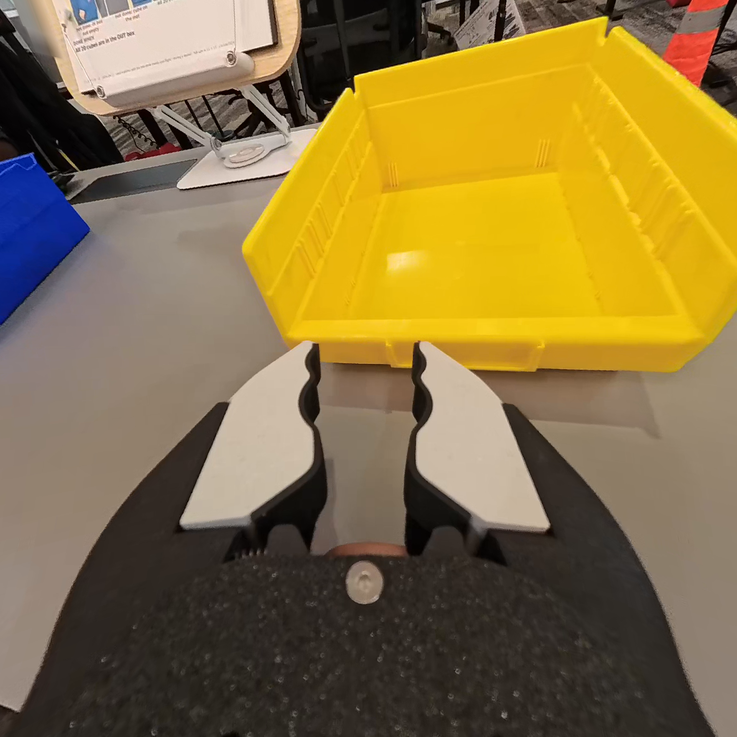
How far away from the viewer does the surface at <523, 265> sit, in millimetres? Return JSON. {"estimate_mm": 249}
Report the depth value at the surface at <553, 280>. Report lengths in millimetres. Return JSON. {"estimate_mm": 234}
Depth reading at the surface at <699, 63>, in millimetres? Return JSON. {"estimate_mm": 1129}
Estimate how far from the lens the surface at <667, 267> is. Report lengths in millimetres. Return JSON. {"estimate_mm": 153}
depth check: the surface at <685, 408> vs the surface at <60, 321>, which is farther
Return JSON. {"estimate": "surface at <60, 321>"}
